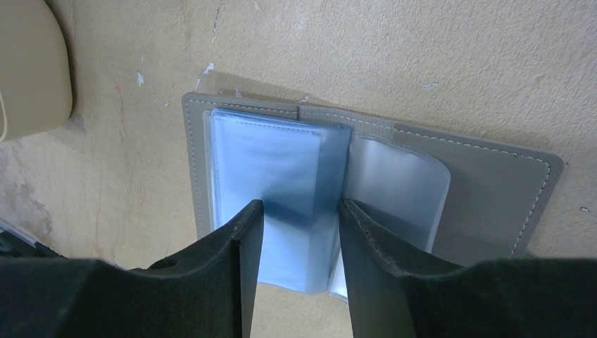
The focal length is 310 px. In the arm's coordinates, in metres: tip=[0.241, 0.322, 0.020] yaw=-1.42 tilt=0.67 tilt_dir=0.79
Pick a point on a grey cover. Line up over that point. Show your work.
Grey cover: at (504, 174)
Going straight down, the gripper lands at: (300, 205)
Gap right in the picture ≈ 0.082 m
Gap up in the picture ≈ 0.026 m
Picture right, in the arm's axes = (cos(yaw), sin(yaw)) = (cos(-1.42), sin(-1.42)) = (0.150, -0.989)
Picture up, in the arm's axes = (-sin(yaw), cos(yaw)) = (0.989, 0.150)
Move = gap right × picture right + gap up × picture up = 0.082 × (0.150, -0.989) + 0.026 × (0.989, 0.150) = (0.038, -0.077) m
Target = tip + move = (0.241, 0.322) + (0.038, -0.077) = (0.279, 0.245) m
Distance to move = √(0.038² + (-0.077)²) = 0.086 m
Lined up before the move (within 0.02 m)? 0.086 ≥ 0.02, so no
